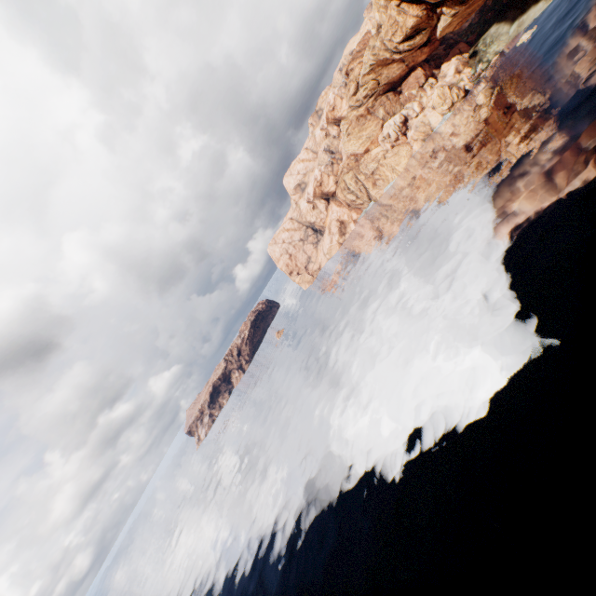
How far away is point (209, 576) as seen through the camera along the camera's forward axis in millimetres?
64750

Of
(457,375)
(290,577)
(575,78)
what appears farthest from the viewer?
(575,78)

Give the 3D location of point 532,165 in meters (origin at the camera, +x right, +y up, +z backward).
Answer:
(34.80, 19.72, -44.28)

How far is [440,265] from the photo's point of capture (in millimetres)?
51219

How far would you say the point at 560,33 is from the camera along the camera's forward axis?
5916 centimetres

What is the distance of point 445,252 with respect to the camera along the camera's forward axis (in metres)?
52.2

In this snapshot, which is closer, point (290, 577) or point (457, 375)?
point (457, 375)

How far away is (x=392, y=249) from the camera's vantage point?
248 feet

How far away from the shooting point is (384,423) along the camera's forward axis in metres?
41.9

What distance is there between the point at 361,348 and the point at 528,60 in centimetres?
7294

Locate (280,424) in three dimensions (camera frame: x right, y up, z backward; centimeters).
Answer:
(-448, -3284, -7756)

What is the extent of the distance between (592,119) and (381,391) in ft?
150

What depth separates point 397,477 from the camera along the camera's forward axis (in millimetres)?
34688

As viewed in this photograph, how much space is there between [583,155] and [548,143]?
363 inches

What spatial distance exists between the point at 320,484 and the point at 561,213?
4937 cm

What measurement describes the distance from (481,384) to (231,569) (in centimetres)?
6048

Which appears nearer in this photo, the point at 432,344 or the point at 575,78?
the point at 432,344

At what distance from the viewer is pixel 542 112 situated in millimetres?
49594

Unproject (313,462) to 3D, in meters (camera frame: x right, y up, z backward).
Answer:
(2.73, -29.20, -52.94)

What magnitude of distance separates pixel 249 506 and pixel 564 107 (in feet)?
308

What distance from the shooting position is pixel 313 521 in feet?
144

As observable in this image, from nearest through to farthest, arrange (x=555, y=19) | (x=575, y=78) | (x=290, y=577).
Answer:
1. (x=290, y=577)
2. (x=575, y=78)
3. (x=555, y=19)

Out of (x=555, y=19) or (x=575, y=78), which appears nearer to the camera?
(x=575, y=78)
